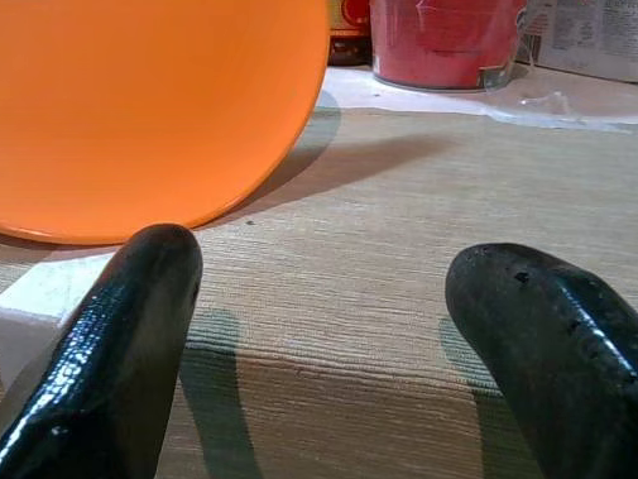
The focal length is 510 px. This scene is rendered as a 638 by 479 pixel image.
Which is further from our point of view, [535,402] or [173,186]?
[173,186]

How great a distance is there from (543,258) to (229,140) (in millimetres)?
136

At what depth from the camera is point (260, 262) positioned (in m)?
0.149

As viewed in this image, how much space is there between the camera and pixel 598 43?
403 millimetres

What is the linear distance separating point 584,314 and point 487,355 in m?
0.030

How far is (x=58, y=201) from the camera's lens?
0.162 metres

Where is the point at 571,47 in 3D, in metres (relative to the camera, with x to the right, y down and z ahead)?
(0.206, -0.157, 0.423)

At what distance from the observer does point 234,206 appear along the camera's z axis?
183 mm

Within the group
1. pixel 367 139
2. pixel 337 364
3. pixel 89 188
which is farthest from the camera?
pixel 367 139

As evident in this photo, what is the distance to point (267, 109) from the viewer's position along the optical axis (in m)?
0.200

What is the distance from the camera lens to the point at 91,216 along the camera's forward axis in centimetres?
16.2

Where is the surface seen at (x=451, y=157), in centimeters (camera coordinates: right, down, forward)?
(6.1, -3.8, 23.6)

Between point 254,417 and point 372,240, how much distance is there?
0.068m

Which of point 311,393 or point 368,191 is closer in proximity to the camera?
point 311,393

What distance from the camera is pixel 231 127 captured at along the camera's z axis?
0.195 metres

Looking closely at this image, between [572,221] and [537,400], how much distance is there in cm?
11.8

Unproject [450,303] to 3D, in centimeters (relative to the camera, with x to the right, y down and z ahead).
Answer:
(2.8, 1.4, 11.3)

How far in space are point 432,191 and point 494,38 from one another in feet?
0.679

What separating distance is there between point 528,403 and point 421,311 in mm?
50

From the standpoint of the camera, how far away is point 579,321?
0.226 ft

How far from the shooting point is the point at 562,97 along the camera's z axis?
1.158 feet

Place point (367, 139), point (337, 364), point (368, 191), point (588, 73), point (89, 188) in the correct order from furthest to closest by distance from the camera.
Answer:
point (588, 73), point (367, 139), point (368, 191), point (89, 188), point (337, 364)
